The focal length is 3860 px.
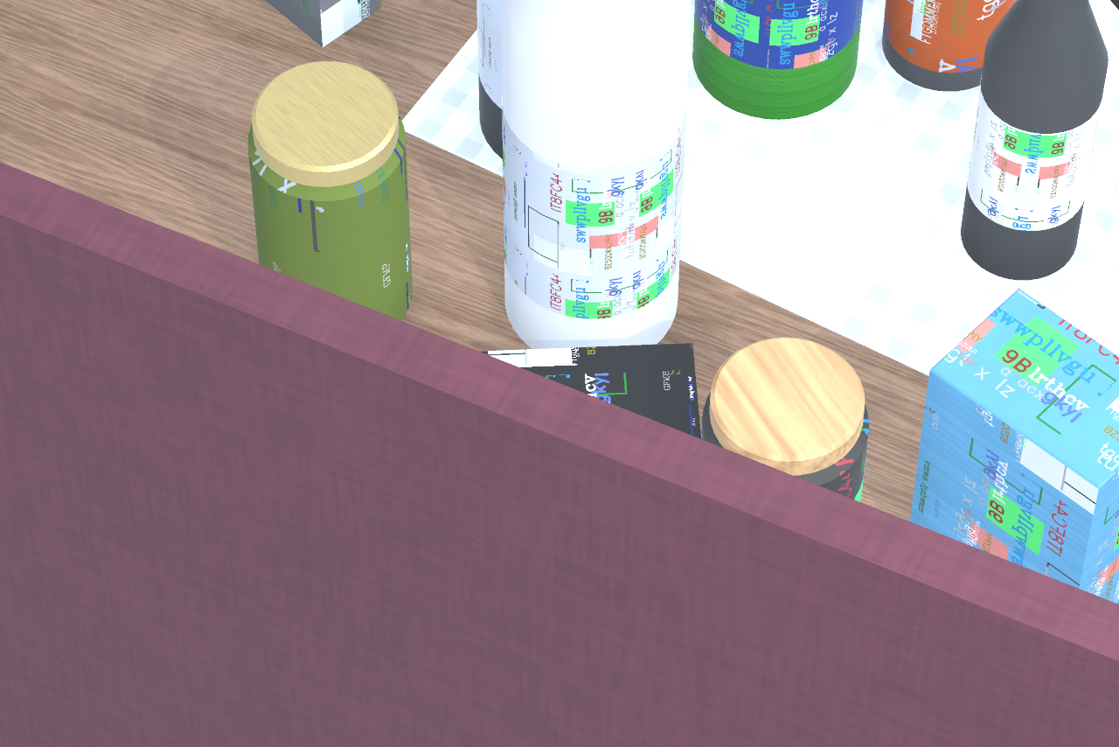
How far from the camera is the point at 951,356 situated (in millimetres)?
1748

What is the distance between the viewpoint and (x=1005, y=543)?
5.873 feet

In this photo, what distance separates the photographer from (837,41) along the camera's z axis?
2003 mm

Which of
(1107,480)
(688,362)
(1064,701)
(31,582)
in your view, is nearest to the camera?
(1064,701)

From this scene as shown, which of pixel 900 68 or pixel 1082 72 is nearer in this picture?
pixel 1082 72

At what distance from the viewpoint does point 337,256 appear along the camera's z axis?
73.90 inches

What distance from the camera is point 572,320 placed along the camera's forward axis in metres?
1.91

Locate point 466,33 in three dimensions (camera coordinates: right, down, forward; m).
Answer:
(-0.050, -0.182, 2.073)

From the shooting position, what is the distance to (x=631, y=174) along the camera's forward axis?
1.82 meters

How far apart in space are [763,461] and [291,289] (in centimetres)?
47.5

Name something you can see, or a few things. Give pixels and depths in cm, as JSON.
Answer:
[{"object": "box", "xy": [1025, 447], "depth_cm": 172.7}]

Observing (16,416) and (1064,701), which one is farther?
(16,416)

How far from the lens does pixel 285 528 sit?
54.55 inches

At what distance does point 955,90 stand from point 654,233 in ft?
0.84

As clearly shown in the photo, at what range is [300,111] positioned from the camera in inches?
72.85

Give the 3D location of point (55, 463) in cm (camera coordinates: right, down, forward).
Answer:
(-18.6, 3.3, 142.7)

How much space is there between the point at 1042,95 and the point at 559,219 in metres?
0.24

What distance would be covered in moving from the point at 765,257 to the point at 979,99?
5.84 inches
